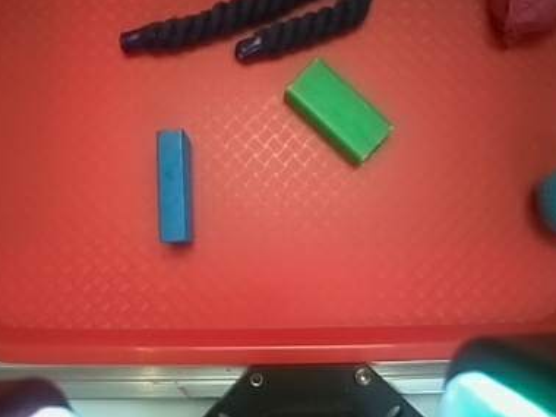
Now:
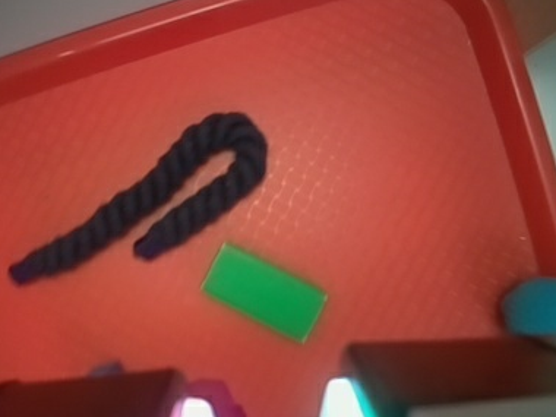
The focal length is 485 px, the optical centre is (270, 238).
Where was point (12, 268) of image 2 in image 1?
[125, 35]
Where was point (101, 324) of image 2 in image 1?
[186, 105]
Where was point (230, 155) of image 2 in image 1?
out of view
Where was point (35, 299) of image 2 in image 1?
[135, 68]
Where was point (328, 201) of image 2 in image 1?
[410, 60]
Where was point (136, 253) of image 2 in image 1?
[237, 52]
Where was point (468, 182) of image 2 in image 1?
[530, 81]
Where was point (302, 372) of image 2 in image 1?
[349, 197]
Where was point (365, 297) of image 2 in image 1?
[420, 149]
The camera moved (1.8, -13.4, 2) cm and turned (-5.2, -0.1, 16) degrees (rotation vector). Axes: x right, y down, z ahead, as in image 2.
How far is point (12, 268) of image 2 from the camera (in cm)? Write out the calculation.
Same point in image 1: (125, 35)
Lens distortion: too large to triangulate
Estimated depth ≈ 25.4 cm
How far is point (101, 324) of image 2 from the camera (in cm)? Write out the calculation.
Same point in image 1: (186, 105)
Lens distortion: small
Corrected for the turn = (186, 105) rotated by (5.2, 0.1, -16) degrees = (144, 86)
Parallax in y = 86 − 324 = -238 px
Pixels from centre = 86 − 238 = -152 px
Depth = (focal length × move down − pixels from centre × move ahead) / parallax = (485 × (-13.4) − (-152) × 2) / (-238) = (-6499 − (-304)) / (-238) = -6195 / (-238) = 26.0 cm
